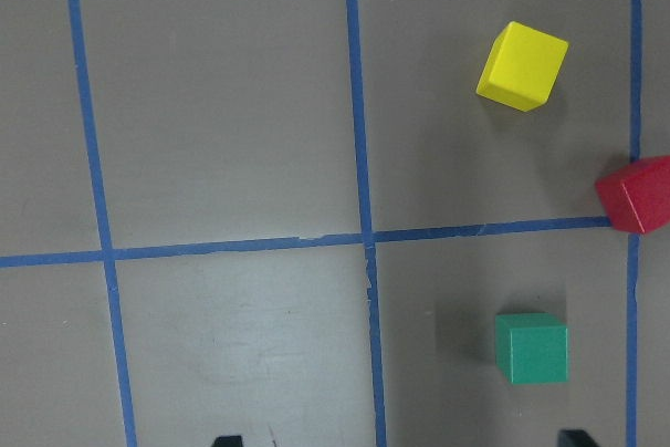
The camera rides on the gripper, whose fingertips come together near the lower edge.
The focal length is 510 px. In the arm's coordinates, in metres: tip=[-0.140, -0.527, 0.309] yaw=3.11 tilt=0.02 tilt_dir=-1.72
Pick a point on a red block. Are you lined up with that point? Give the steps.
Red block: pixel (645, 196)
Going straight down, the gripper lands at: (372, 291)
Gap right in the image ≈ 0.221 m
Gap up in the image ≈ 0.081 m
Image right, in the arm's axes = (cos(yaw), sin(yaw)) = (cos(3.11), sin(3.11)) = (-1.000, 0.032)
Image up, in the arm's axes = (-sin(yaw), cos(yaw)) = (-0.032, -1.000)
Move = gap right · image right + gap up · image up = 0.221 · (-1.000, 0.032) + 0.081 · (-0.032, -1.000) = (-0.224, -0.074) m
New position = tip + move = (-0.140, -0.527) + (-0.224, -0.074) = (-0.364, -0.601) m
Length of the move = √((-0.224)² + (-0.074)²) = 0.236 m
Lined up (within 0.02 m)? 0.236 ≥ 0.02, so no
